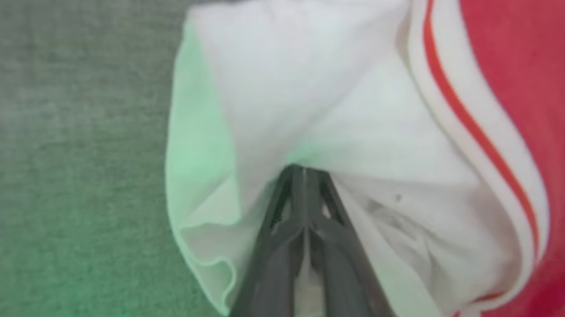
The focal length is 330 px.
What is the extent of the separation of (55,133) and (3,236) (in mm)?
28

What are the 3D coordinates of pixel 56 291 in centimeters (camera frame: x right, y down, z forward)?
(-5.9, 3.5, 9.3)

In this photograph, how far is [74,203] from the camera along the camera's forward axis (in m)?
0.087

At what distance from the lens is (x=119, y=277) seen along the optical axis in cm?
9.9

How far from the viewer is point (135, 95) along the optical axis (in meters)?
0.084

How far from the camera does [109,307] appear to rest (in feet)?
0.331

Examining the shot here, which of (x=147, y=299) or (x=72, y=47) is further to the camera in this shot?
(x=147, y=299)

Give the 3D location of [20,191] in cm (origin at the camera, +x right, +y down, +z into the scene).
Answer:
(-6.1, 0.8, 8.1)

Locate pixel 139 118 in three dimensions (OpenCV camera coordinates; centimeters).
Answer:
(-3.6, -1.0, 8.6)

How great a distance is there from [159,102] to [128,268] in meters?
0.049

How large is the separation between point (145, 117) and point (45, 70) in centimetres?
2.3

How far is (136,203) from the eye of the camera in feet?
0.310

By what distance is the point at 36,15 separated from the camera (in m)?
0.069

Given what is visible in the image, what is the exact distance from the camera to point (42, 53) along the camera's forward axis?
0.072 m

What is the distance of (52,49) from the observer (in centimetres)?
7.3

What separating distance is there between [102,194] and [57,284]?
0.027 metres

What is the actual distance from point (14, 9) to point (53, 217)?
4.9 centimetres

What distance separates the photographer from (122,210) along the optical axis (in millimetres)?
93

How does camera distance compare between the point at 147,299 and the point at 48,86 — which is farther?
the point at 147,299
